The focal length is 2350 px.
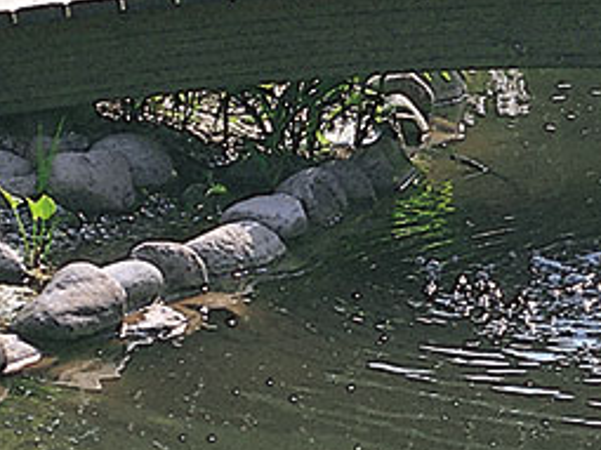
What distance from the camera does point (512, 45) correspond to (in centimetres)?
754

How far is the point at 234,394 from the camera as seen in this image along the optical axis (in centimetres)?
600

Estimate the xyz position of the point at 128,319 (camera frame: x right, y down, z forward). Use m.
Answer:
(-0.47, 0.26, 6.53)

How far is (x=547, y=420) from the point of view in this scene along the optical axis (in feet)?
18.8

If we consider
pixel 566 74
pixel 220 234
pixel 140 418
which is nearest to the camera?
pixel 140 418

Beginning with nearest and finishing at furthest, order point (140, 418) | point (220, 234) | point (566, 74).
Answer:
1. point (140, 418)
2. point (220, 234)
3. point (566, 74)

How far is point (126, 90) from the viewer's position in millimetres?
7686

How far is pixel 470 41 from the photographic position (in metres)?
7.54

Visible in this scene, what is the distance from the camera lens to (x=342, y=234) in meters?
7.39

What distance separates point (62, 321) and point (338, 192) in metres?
1.52

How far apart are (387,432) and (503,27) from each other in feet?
7.22

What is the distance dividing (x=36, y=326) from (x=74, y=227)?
1100 mm

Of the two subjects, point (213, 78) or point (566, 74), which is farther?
point (566, 74)

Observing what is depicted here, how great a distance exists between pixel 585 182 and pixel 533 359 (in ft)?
5.74

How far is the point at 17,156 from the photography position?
7671 mm

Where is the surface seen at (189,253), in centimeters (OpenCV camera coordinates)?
(-32, 8, 683)

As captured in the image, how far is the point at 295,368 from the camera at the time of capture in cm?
618

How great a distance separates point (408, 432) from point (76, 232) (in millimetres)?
2018

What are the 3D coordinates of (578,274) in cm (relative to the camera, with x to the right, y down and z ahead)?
(81, 14, 684)

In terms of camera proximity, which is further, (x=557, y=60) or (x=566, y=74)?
(x=566, y=74)

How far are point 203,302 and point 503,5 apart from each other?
4.97ft

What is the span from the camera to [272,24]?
7.55 m

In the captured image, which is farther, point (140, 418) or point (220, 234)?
point (220, 234)
